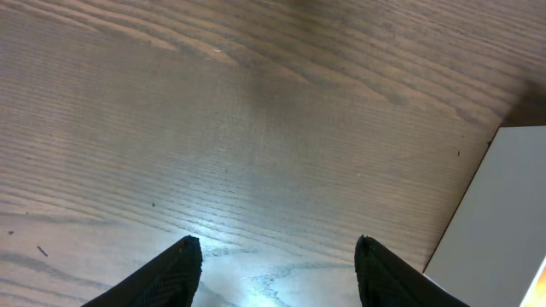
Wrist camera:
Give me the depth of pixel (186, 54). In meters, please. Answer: 0.27 m
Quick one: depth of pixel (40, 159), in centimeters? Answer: 26 cm
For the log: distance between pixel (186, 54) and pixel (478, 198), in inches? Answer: 13 in
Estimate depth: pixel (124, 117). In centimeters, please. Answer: 27 cm
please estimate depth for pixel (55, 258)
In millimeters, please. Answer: 270 mm
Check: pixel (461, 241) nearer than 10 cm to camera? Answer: no
